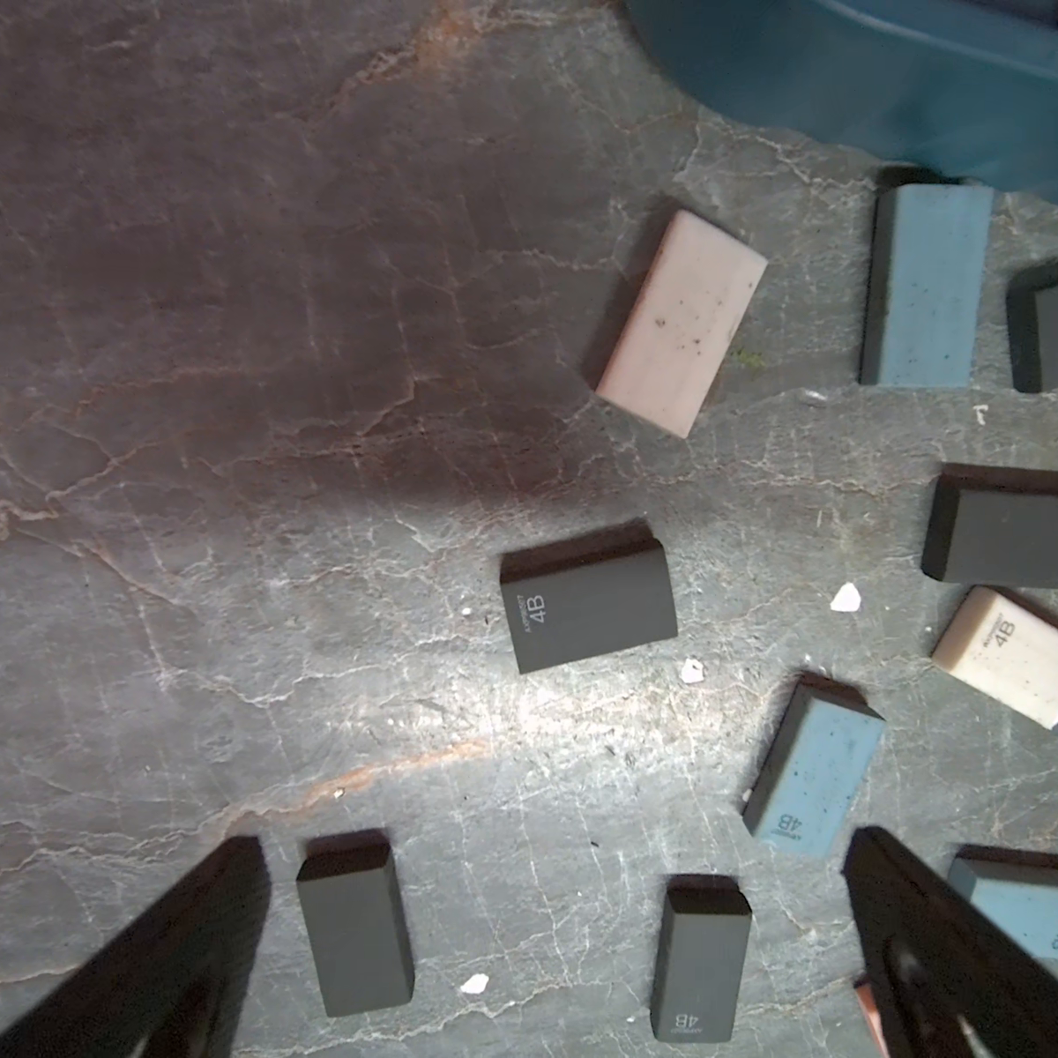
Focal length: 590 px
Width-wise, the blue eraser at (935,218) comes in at 2.7 centimeters.
